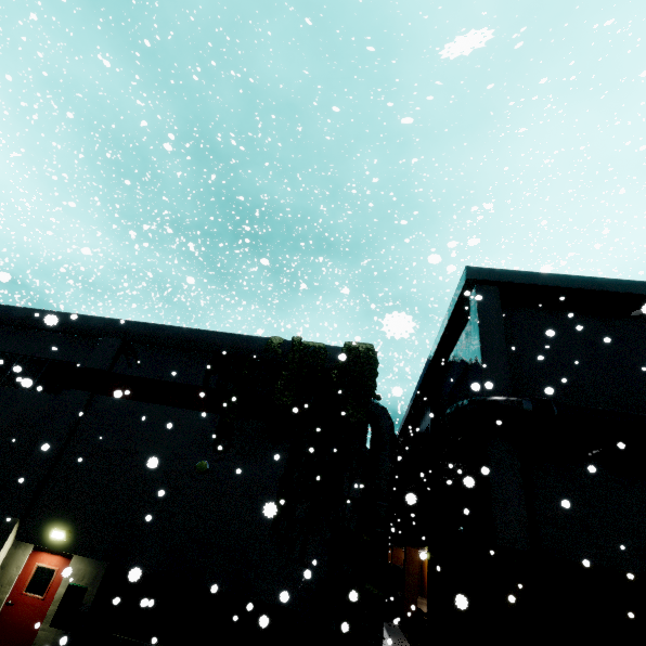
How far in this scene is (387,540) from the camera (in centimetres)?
1190

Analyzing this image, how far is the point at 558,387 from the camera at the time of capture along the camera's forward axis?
1340cm

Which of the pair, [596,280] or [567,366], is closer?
[567,366]

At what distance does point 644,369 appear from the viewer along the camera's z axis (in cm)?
853

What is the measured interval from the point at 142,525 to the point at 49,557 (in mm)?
2961

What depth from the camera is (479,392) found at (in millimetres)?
13474

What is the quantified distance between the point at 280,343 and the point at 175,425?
16.6 feet

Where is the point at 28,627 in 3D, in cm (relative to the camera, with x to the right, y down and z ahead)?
(-861, 889, 1028)

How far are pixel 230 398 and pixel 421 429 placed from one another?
20522 mm

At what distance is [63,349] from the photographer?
15.4m

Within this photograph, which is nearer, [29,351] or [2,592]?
[2,592]

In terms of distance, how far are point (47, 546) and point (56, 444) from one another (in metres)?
3.27

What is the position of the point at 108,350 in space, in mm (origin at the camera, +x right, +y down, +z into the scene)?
(-9231, 1201, 14933)

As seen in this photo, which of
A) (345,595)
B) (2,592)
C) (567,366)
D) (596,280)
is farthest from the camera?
(596,280)

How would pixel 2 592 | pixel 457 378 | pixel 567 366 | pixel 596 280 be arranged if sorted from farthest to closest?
pixel 457 378
pixel 596 280
pixel 567 366
pixel 2 592

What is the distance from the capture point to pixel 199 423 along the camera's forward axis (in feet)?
43.2

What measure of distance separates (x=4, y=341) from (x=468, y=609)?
891 inches

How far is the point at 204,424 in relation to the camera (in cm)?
1315

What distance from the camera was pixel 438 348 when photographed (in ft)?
68.6

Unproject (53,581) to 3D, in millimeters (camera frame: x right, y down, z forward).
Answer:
(-8327, 7985, 10836)

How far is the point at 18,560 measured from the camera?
1116cm

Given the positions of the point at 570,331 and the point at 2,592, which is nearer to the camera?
the point at 2,592

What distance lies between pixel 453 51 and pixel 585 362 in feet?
53.7
